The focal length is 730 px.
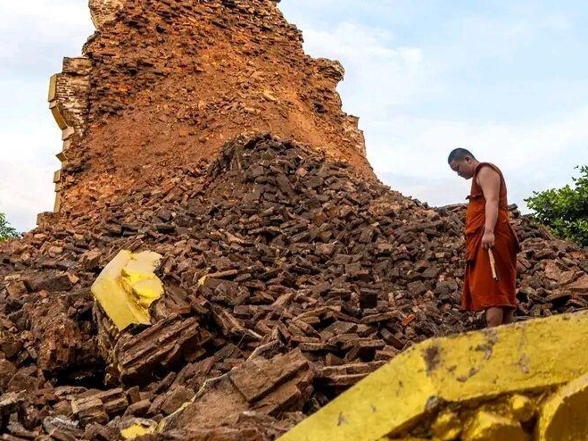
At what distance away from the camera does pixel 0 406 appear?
5.03m

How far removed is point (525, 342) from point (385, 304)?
17.6 ft

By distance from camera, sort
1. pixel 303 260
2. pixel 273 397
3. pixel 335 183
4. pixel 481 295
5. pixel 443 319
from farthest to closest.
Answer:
pixel 335 183
pixel 303 260
pixel 443 319
pixel 481 295
pixel 273 397

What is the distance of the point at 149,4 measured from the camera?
50.9 ft

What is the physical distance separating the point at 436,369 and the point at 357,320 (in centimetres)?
460

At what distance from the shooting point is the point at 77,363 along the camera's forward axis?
6724 millimetres

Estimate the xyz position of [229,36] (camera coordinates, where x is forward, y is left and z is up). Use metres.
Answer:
(15.99, 1.42, 4.07)

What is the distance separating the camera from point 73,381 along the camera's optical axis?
6.75 metres

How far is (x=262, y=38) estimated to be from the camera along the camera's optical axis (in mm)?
16555

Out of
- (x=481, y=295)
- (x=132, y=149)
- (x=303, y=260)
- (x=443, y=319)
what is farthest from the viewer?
(x=132, y=149)

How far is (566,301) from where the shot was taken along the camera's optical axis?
7128mm

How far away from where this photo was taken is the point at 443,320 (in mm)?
6688

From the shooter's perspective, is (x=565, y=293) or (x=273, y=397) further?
(x=565, y=293)

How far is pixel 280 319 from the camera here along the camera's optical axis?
621cm

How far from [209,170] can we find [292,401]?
8082 mm

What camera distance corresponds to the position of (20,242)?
12.0m

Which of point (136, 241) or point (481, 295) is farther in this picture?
point (136, 241)

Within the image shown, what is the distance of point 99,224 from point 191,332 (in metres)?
5.64

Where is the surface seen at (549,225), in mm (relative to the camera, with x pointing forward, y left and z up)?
(13774, -4850, -91)

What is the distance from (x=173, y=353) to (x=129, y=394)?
490mm

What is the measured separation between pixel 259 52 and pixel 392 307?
34.6 ft

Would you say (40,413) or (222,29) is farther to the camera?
(222,29)

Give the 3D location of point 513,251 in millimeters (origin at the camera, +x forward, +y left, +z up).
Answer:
(5144, -1555, -217)
